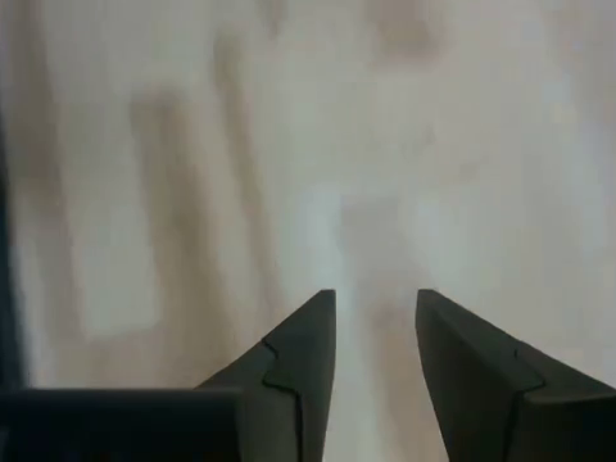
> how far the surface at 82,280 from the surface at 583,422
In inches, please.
7.4 in
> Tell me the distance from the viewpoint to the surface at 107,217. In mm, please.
188 mm
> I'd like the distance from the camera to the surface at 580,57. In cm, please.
23.6 cm
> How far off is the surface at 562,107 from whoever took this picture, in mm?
229 mm
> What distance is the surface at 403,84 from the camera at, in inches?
8.6 in
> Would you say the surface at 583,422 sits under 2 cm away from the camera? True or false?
False
